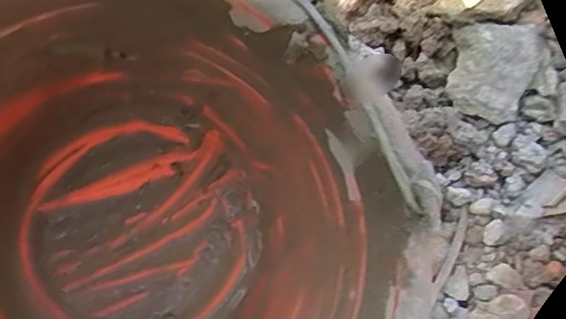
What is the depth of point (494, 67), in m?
0.569
